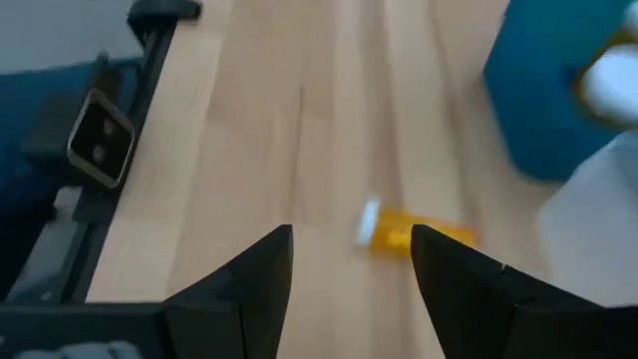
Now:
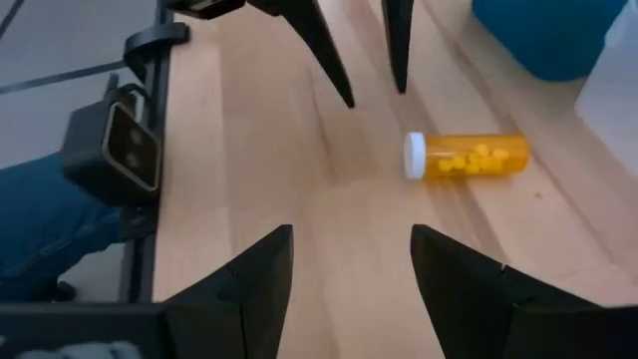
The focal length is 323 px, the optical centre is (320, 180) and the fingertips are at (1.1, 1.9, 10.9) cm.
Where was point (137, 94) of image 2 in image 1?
[127, 70]
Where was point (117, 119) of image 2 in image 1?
[90, 111]
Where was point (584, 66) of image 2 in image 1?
[565, 170]
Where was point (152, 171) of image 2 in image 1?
[119, 162]
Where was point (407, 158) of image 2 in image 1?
[360, 222]
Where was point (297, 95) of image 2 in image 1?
[284, 117]
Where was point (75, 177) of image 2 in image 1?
[32, 159]
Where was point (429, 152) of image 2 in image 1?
[380, 222]
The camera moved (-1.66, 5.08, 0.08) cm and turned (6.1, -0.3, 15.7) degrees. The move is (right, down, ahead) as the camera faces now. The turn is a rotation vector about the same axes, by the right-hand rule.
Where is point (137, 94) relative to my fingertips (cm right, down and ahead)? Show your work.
In image 1: (127, 70)
Lens distortion: small
With the camera's turn undone = (127, 70) rotated by (-6.1, 0.3, -15.7) degrees = (116, 161)
Parallax in y = 161 - 94 = 67 px
Pixels from centre = 161 - 180 = -19 px
Depth = (focal length * move down - pixels from centre * move ahead) / parallax = (323 * 5.08 - (-19) * 0.08) / 67 = (1640.84 - (-1.52)) / 67 = 1642.36 / 67 = 24.5 cm
Right of the camera = (x - centre x) * depth / focal length = (137 - 320) * 24.5 / 323 = -13.9 cm
Down from the camera = (y - centre y) * depth / focal length = (94 - 180) * 24.5 / 323 = -6.5 cm
Offset = (right, down, depth) - fingertips = (-13.9, -6.5, 24.5) - (1.1, 1.9, 10.9) = (-15.0, -8.4, 13.6) cm
Would closing now pinch that exact spot? no
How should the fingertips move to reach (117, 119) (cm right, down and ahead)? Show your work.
In image 1: (90, 111)
Lens distortion: small
With the camera's turn undone = (90, 111) rotated by (-6.1, 0.3, -15.7) degrees = (89, 210)
Parallax in y = 210 - 119 = 91 px
Pixels from centre = 210 - 180 = 30 px
Depth = (focal length * move down - pixels from centre * move ahead) / parallax = (323 * 5.08 - 30 * 0.08) / 91 = (1640.84 - 2.4) / 91 = 1638.44 / 91 = 18.0 cm
Right of the camera ≈ -11.5 cm
Down from the camera ≈ -3.5 cm
Offset = (right, down, depth) - fingertips = (-11.5, -3.5, 18.0) - (1.1, 1.9, 10.9) = (-12.6, -5.4, 7.1) cm
Would closing now pinch that exact spot? no
